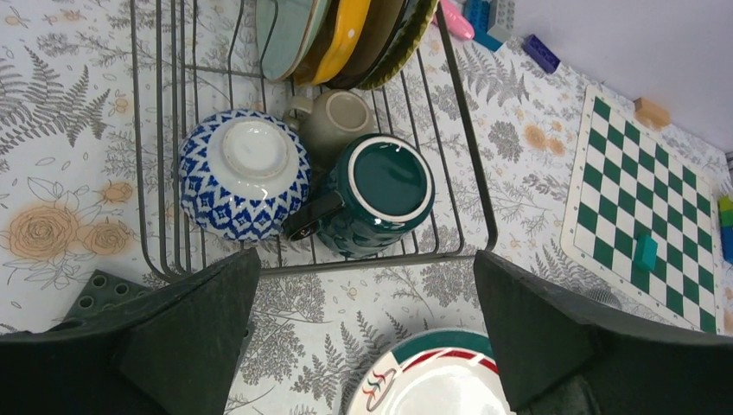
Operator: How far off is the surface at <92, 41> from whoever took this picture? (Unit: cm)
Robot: Estimated at 33.2 cm.
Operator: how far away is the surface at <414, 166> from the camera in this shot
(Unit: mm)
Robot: Close to 291 mm.
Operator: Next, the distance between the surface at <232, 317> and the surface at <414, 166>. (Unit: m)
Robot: roughly 0.200 m
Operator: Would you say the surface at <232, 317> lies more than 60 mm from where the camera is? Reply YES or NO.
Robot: YES
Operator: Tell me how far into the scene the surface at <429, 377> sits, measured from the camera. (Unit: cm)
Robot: It's about 35.8 cm away.
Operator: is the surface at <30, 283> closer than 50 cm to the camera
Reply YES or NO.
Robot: YES
